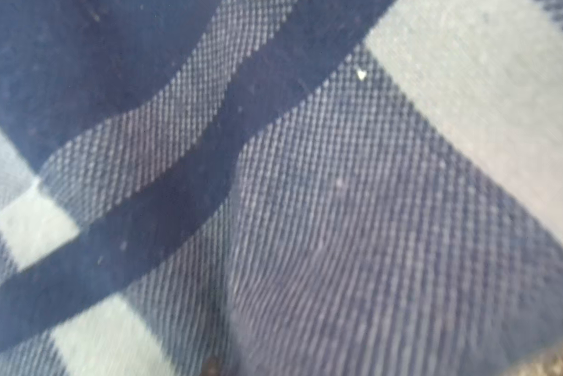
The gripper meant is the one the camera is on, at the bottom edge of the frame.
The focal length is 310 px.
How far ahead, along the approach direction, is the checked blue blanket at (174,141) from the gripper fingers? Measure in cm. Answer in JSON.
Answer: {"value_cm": 3.5}
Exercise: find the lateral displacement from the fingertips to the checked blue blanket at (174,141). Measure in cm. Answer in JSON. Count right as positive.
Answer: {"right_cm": -3.0}
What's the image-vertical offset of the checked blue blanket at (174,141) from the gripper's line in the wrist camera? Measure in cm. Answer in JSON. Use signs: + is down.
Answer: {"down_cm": -5.9}
